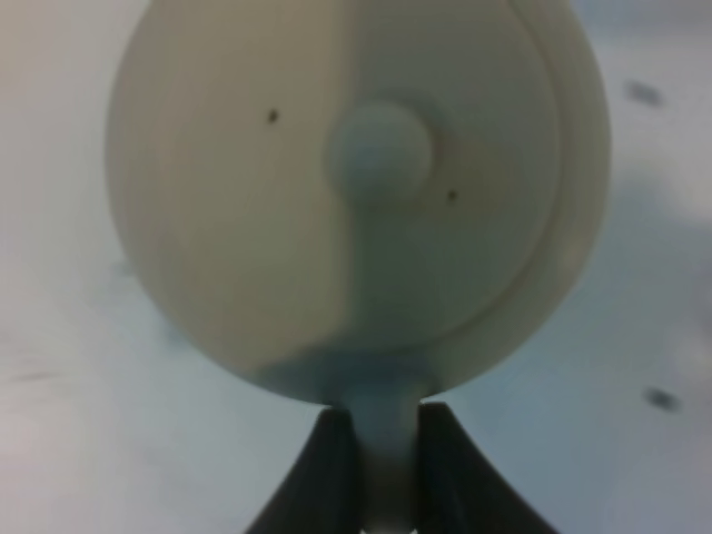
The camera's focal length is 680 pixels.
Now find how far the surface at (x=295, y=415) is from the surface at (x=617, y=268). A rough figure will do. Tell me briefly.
approx 12cm

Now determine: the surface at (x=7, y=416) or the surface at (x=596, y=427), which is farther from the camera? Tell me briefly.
The surface at (x=596, y=427) lies farther out.

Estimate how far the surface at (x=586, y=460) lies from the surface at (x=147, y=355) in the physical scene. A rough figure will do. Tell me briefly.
Close to 16cm.

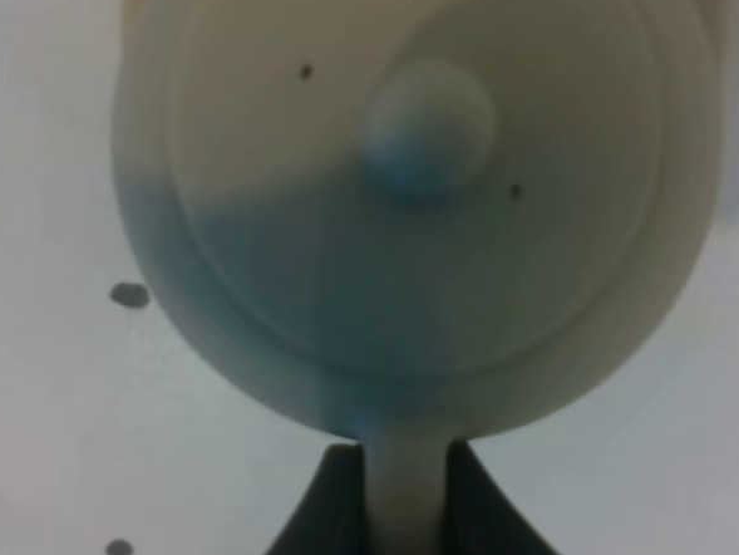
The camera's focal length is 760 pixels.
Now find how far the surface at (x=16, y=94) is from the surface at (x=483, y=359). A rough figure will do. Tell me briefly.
approx 12cm

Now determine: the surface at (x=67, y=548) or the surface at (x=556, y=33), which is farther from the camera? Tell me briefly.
The surface at (x=67, y=548) lies farther out.

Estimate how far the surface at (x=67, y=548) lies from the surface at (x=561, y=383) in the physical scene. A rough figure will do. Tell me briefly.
Close to 14cm.

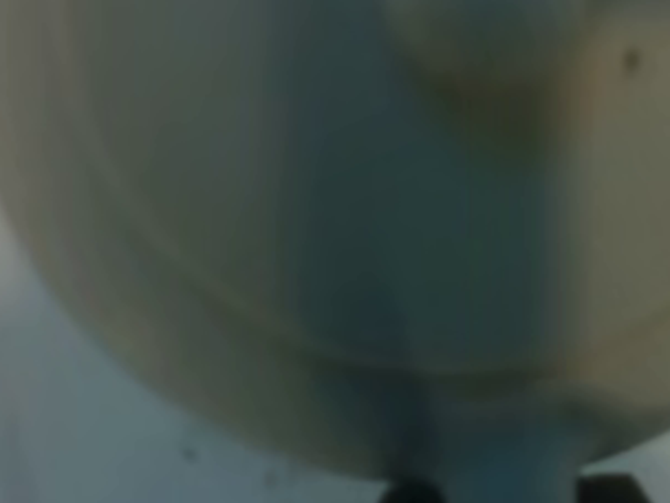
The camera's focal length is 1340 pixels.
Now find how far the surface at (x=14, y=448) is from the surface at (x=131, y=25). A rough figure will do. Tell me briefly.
approx 6cm

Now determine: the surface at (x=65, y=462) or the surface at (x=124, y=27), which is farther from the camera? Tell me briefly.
The surface at (x=65, y=462) lies farther out.

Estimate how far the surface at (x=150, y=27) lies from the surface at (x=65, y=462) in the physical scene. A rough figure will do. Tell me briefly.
Close to 7cm.

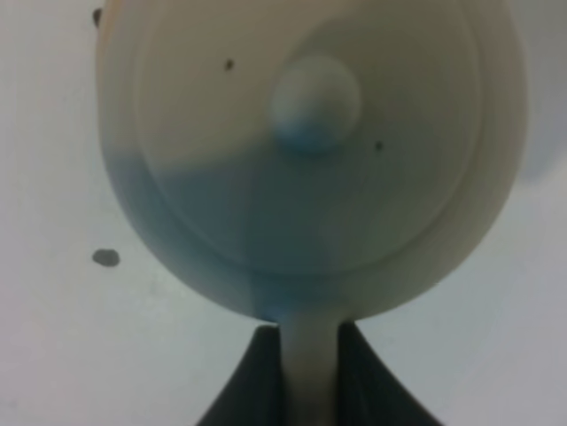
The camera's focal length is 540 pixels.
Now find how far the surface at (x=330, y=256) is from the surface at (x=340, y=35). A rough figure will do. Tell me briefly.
approx 7cm

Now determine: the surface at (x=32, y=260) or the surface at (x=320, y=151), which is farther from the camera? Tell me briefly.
The surface at (x=32, y=260) lies farther out.

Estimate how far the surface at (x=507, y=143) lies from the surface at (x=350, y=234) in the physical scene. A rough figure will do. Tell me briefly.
Close to 6cm.

